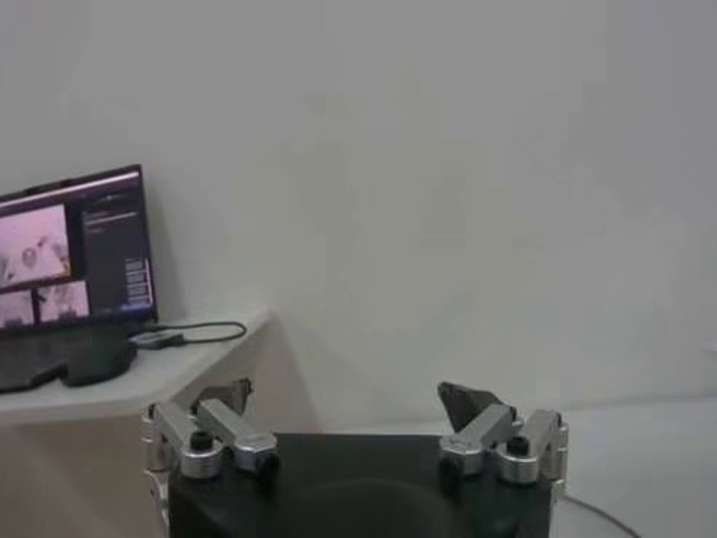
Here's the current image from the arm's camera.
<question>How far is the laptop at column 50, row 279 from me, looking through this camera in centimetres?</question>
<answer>77.3</answer>
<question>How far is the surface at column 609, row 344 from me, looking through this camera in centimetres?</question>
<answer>68.4</answer>
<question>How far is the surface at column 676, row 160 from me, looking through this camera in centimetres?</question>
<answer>64.5</answer>
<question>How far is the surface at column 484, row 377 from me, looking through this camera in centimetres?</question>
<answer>72.0</answer>
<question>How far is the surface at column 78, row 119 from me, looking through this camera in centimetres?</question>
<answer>78.2</answer>
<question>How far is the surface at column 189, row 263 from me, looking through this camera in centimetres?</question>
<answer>78.1</answer>
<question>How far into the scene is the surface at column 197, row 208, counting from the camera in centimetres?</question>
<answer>76.6</answer>
